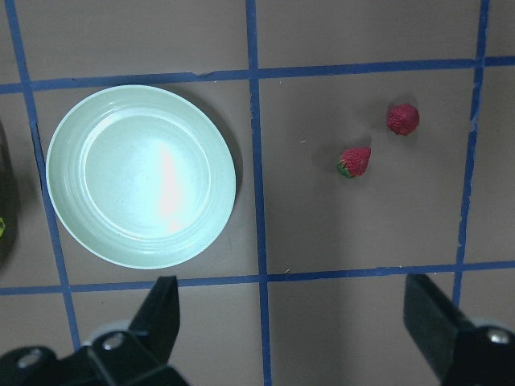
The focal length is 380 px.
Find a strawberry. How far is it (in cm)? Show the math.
Pixel: (352, 162)
Edges: (348, 176), (358, 147)
Span in pixels = √((358 − 348)² + (176 − 147)²) = 31 px
Real span ≈ 3.3 cm
Distance from the camera = focal length × real span ÷ span in pixels = 380 × 3.3 ÷ 31 = 40.5 cm
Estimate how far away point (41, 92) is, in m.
0.398
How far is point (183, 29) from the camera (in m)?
0.384
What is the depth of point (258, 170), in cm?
42.6
